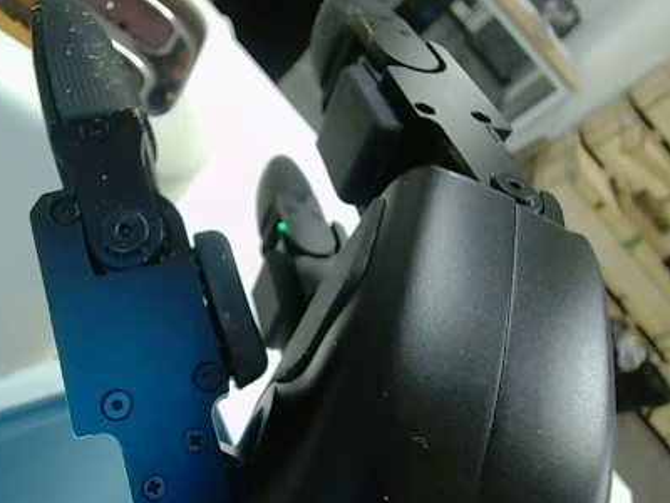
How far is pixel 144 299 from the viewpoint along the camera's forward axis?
7.1cm

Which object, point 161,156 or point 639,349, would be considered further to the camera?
point 639,349

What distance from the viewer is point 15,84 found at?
118 millimetres

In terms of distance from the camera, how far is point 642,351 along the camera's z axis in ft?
10.421

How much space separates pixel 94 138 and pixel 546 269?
0.071 meters

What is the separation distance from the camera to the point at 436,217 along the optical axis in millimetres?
76

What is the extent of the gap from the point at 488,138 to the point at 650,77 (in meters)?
3.558

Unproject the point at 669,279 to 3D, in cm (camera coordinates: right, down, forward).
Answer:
(180.7, 16.1, 306.1)

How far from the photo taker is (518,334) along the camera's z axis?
0.233ft

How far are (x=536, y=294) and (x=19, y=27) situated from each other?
0.551 feet

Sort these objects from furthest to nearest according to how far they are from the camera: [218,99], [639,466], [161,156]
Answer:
1. [639,466]
2. [218,99]
3. [161,156]

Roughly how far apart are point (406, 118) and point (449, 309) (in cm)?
4.9

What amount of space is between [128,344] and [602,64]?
3697mm

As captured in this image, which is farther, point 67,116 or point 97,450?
point 97,450

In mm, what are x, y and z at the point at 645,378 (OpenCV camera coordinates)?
(1769, 737, 3162)

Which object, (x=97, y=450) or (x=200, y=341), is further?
(x=97, y=450)

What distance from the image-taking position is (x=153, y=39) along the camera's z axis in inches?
7.49

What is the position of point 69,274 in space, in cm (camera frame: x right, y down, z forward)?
(-3.9, 0.3, 6.9)

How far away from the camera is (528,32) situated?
2.757 meters

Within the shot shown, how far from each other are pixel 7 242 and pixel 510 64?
3.401m

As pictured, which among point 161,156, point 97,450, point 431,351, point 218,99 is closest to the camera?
point 431,351

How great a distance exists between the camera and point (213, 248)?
80mm

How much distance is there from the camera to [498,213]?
0.082 meters
